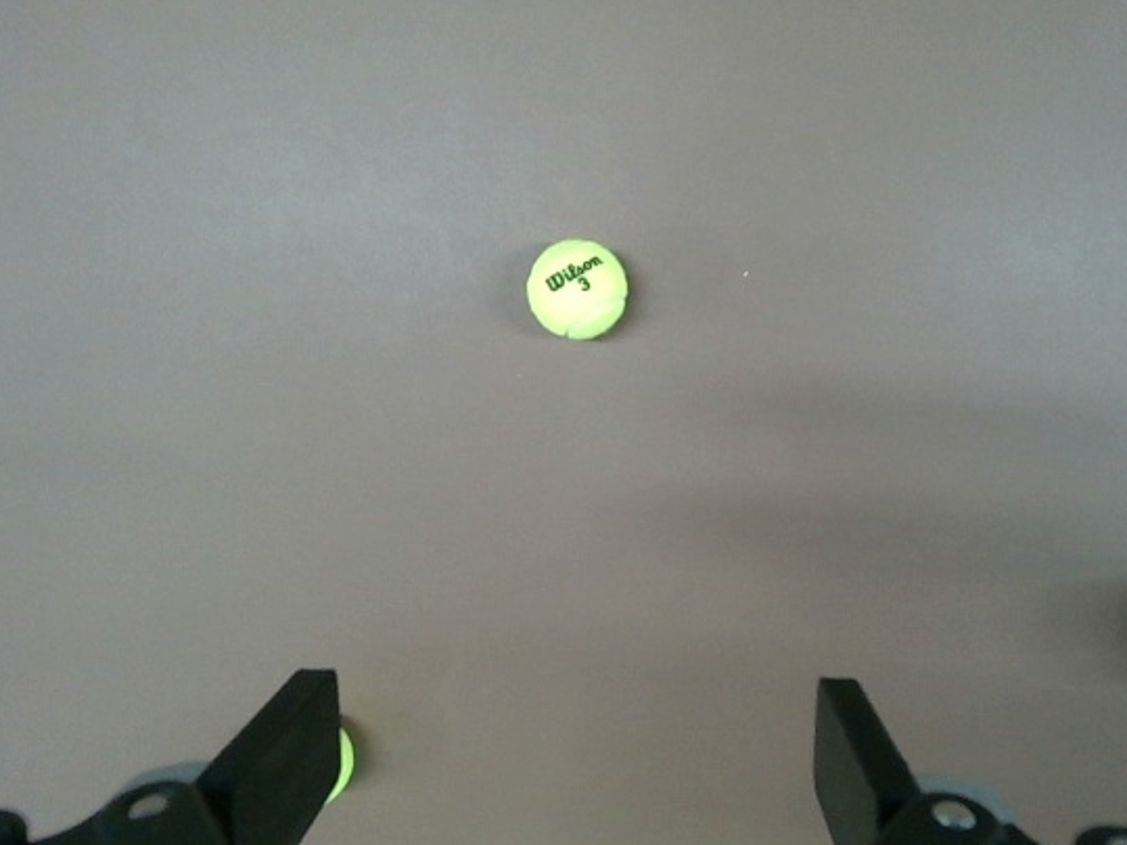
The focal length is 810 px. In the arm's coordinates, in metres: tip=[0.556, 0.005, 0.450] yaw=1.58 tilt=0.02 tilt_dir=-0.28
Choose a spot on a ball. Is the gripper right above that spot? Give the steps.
Ball: at (578, 293)
Going straight down, the gripper lands at: (621, 431)
Offset right in the picture ≈ -0.025 m
Offset up in the picture ≈ 0.102 m
Picture right, in the arm's axes = (cos(yaw), sin(yaw)) = (cos(1.58), sin(1.58)) = (-0.009, 1.000)
Picture up, in the arm's axes = (-sin(yaw), cos(yaw)) = (-1.000, -0.009)
Move = offset right · picture right + offset up · picture up = -0.025 · (-0.009, 1.000) + 0.102 · (-1.000, -0.009) = (-0.102, -0.026) m
Goal = tip + move = (0.556, 0.005) + (-0.102, -0.026) = (0.454, -0.021) m
Length of the move = √((-0.102)² + (-0.026)²) = 0.105 m
Lined up (within 0.02 m)? 0.105 ≥ 0.02, so no
